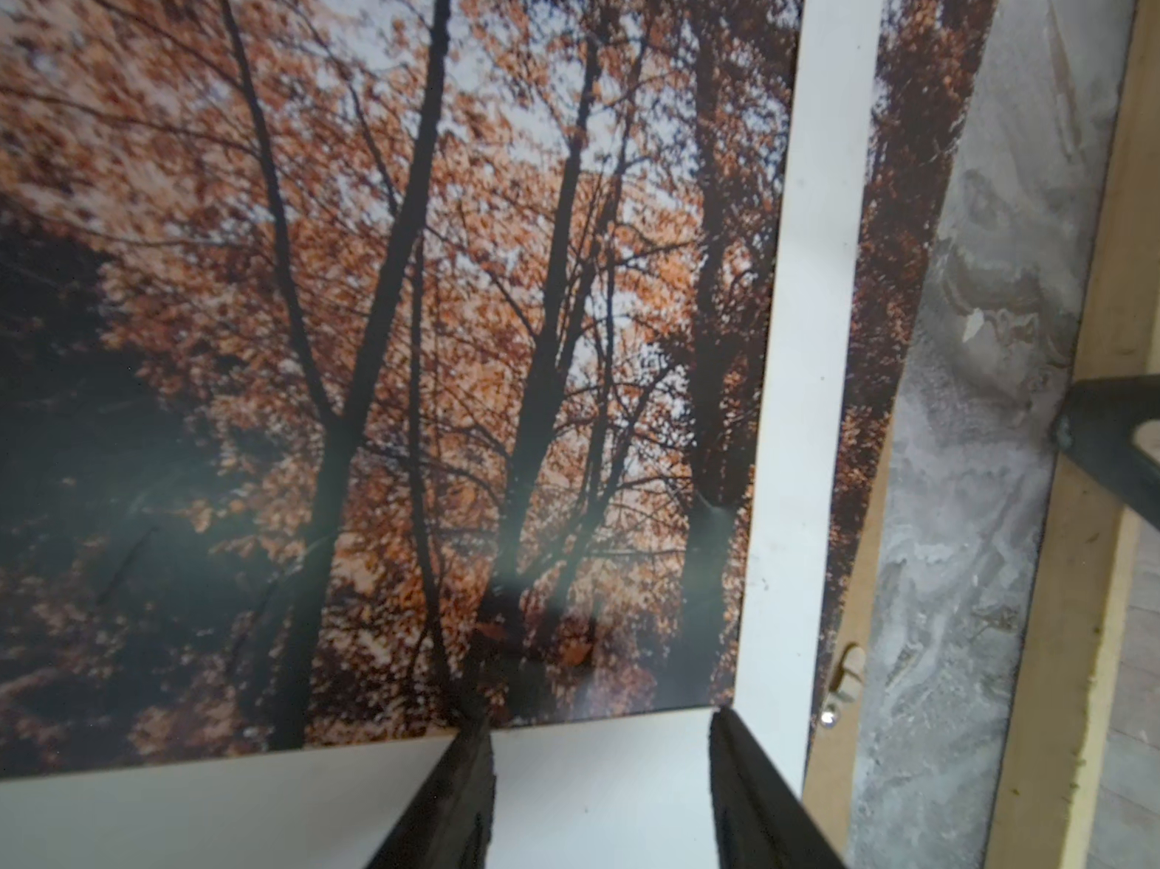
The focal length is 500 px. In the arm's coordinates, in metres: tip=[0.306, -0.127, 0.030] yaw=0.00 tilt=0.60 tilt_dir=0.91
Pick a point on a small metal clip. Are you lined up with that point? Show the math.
Small metal clip: pixel (848, 684)
Where the gripper would land if lowered straight down: (571, 707)
Gap right in the image: about 0.081 m
Gap up in the image: about -0.009 m (measured in the arm's xy plane; from this camera angle, the point appears above the landing spot)
Image right, in the arm's axes = (cos(yaw), sin(yaw)) = (cos(0.00), sin(0.00)) = (1.000, 0.000)
Image up, in the arm's axes = (-sin(yaw), cos(yaw)) = (0.000, 1.000)
Move = gap right * image right + gap up * image up = 0.081 * (1.000, 0.000) + (-0.009) * (0.000, 1.000) = (0.081, -0.009) m
New position = tip + move = (0.306, -0.127) + (0.081, -0.009) = (0.387, -0.136) m
Length of the move = sqrt(0.081^2 + (-0.009)^2) = 0.081 m
Lined up (within 0.02 m)? 0.081 >= 0.02, so no
